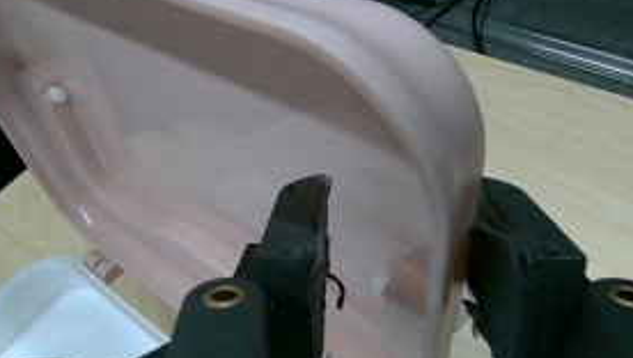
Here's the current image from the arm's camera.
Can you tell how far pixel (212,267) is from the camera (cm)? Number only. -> 22.6
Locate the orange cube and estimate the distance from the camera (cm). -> Not visible
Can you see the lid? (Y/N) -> Y
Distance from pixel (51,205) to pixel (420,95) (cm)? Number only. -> 48.4
